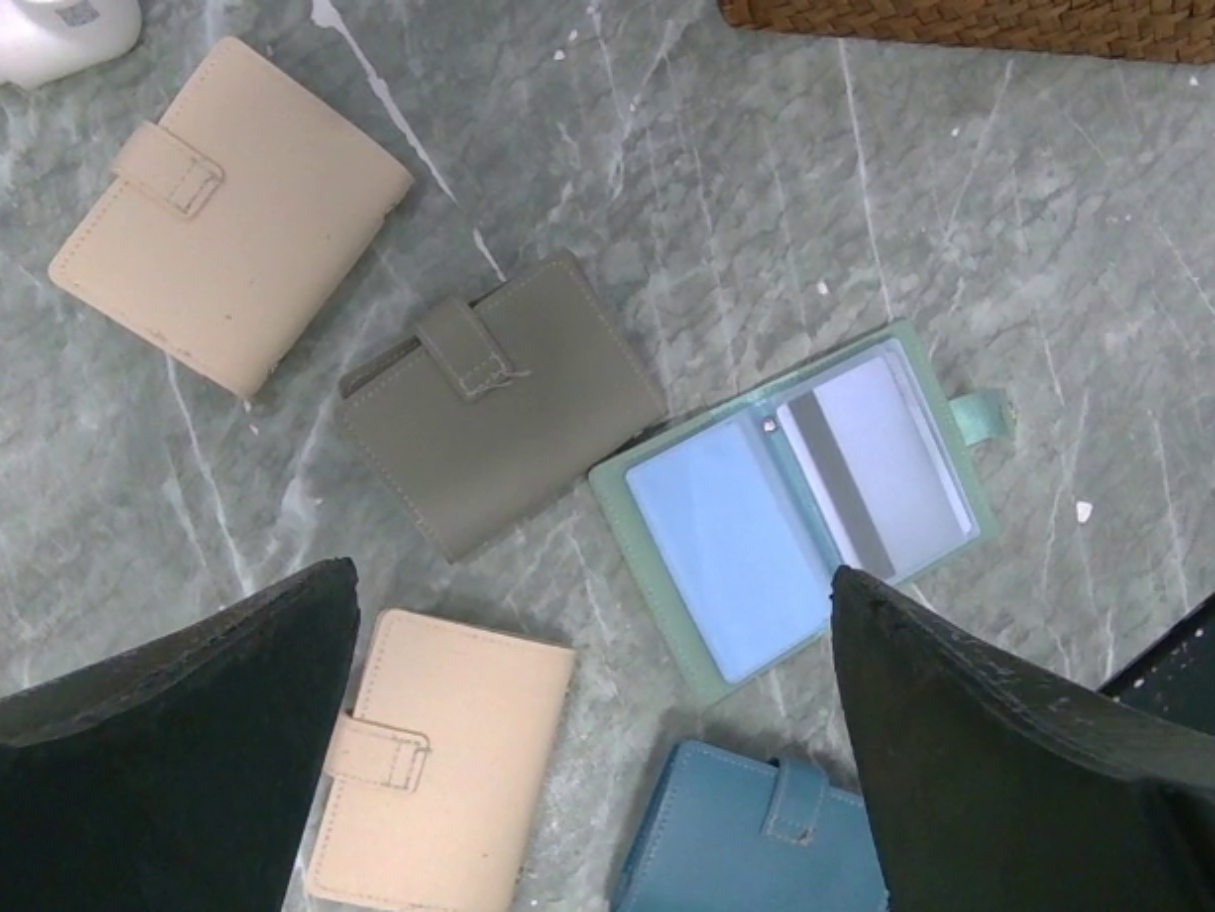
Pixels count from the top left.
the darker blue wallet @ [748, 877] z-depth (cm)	33.3
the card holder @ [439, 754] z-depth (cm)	30.7
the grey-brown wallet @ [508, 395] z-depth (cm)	31.6
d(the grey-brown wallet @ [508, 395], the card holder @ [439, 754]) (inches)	5.2
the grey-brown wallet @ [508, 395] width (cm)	10.1
